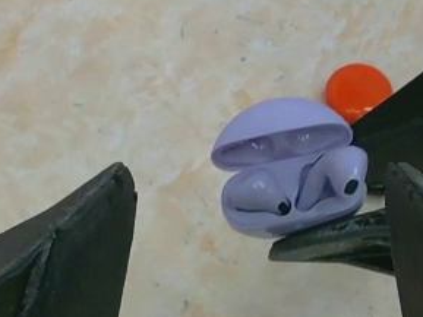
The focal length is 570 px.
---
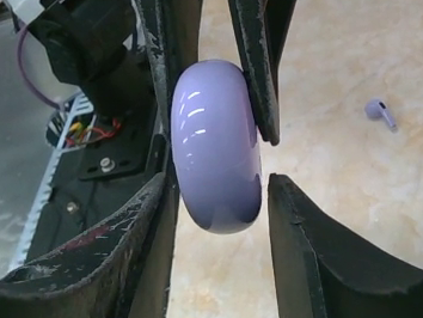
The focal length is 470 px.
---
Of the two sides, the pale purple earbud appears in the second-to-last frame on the right.
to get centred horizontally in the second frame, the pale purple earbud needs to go left.
